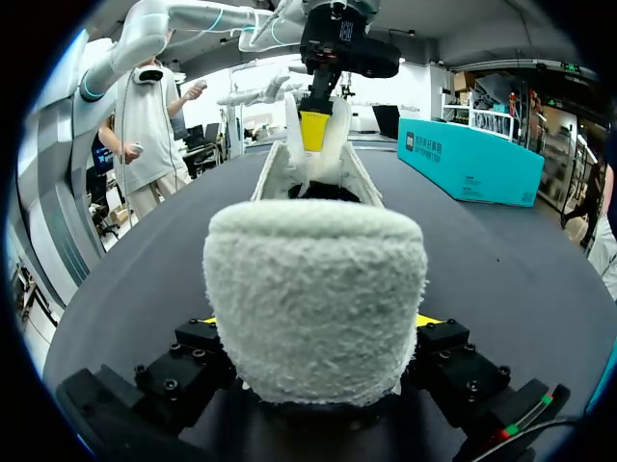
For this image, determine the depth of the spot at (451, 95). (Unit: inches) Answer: 124.7
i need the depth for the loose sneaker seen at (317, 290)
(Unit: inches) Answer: 1.7
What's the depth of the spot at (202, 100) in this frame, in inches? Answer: 110.1
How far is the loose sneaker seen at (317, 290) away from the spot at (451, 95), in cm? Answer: 546.8
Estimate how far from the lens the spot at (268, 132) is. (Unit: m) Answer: 3.620
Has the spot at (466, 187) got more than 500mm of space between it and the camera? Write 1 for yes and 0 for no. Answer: 0
